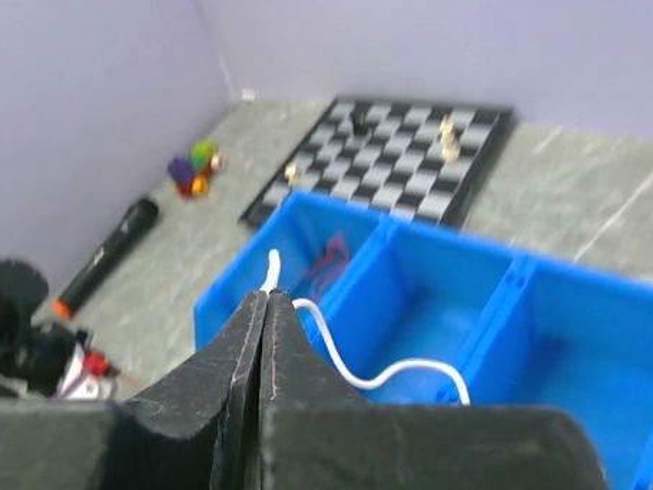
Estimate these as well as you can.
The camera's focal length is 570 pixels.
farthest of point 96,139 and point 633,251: Point 96,139
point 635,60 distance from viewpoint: 69.5 cm
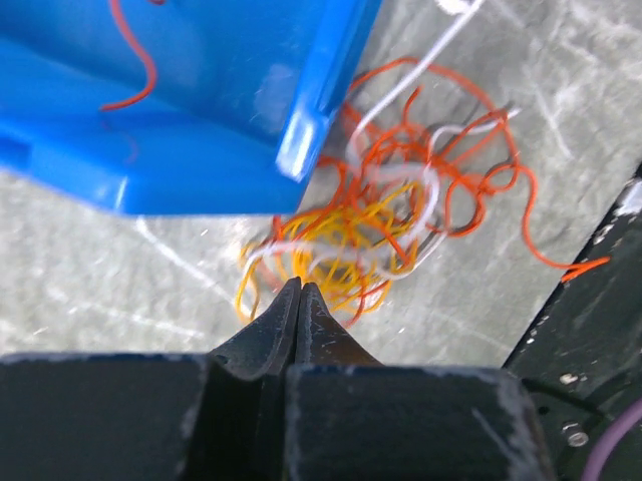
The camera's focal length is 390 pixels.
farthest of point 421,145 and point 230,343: Point 421,145
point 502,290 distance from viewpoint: 21.2 cm
